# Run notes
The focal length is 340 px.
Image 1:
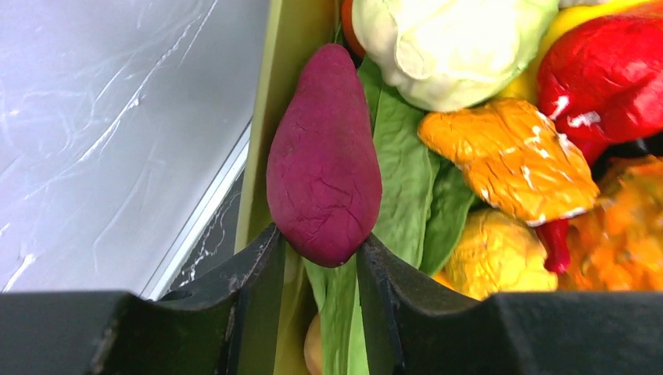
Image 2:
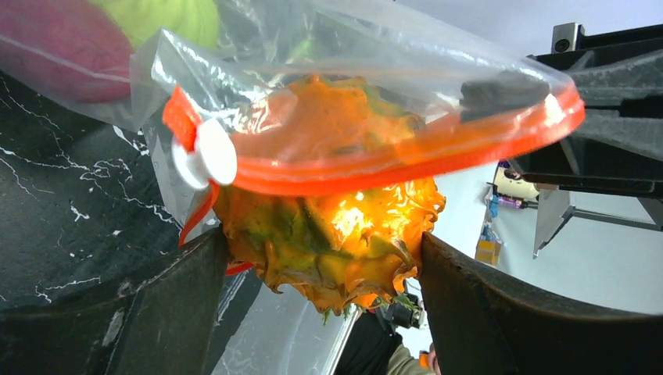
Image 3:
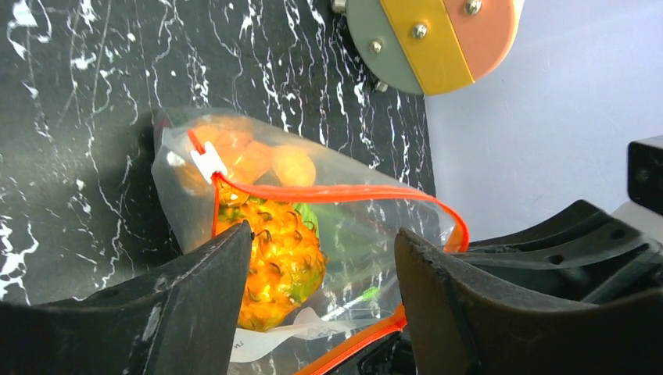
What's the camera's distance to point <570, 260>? 7.1 inches
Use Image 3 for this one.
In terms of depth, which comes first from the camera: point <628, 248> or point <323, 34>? Point <628, 248>
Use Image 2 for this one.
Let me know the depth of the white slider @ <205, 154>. 3.0 inches
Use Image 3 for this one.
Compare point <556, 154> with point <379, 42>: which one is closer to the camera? Point <379, 42>
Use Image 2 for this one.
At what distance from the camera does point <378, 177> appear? 3.5 inches
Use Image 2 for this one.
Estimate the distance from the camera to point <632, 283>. 101.0 inches
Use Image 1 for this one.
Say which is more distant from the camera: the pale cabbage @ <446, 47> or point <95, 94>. Point <95, 94>
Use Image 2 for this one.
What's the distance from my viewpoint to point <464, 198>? 103.5 inches
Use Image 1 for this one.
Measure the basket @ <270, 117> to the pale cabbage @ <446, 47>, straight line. 3.2 inches
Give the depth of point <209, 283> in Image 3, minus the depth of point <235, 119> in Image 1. -8.5 inches
